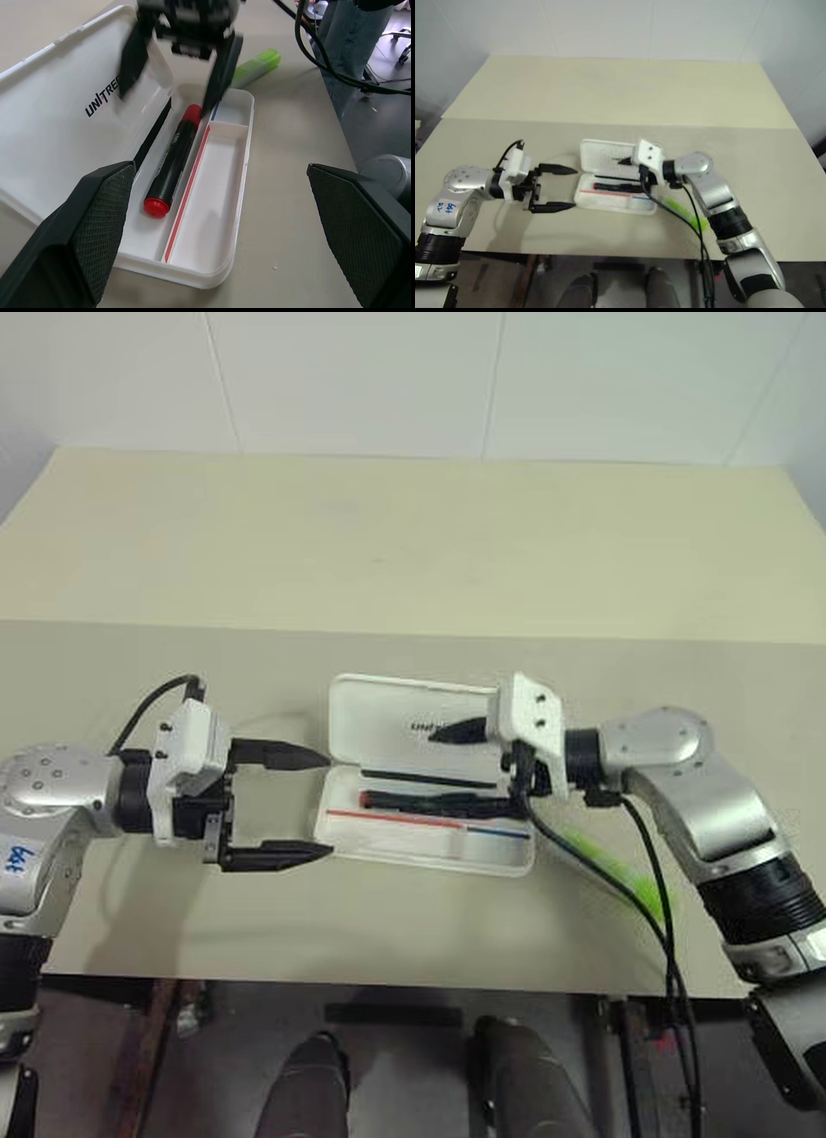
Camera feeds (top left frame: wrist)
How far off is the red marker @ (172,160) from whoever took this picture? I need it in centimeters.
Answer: 19.9 centimeters.
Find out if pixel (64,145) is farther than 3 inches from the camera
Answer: Yes.
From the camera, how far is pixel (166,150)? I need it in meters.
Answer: 0.226 meters.
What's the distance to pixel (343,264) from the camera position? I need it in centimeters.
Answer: 7.6 centimeters.
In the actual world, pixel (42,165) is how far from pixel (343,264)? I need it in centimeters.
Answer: 15.1 centimeters.
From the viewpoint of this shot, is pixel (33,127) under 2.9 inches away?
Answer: No.
